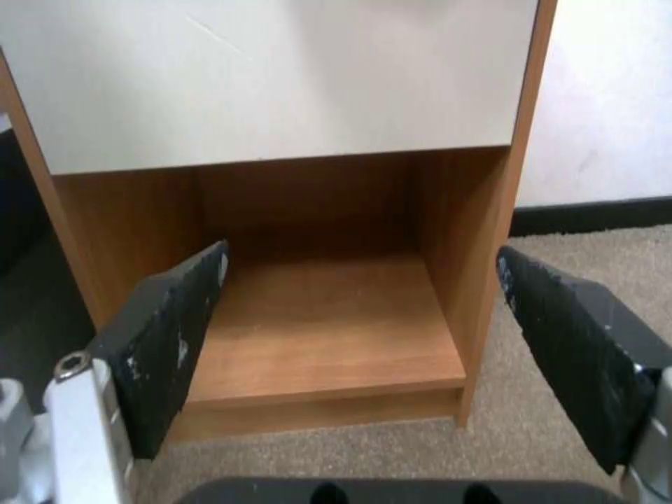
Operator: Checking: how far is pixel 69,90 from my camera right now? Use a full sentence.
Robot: In camera coordinates, pixel 69,90 has a depth of 22.6 cm.
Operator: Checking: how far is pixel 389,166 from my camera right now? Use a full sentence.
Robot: In camera coordinates, pixel 389,166 has a depth of 62.1 cm.
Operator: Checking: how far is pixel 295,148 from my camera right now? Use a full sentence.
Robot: In camera coordinates, pixel 295,148 has a depth of 24.9 cm.
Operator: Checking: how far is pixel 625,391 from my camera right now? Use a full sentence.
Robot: In camera coordinates, pixel 625,391 has a depth of 7.1 cm.
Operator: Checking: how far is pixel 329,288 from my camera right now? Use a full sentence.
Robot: In camera coordinates, pixel 329,288 has a depth of 52.6 cm.
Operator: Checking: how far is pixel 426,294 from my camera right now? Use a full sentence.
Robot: In camera coordinates, pixel 426,294 has a depth of 50.4 cm.
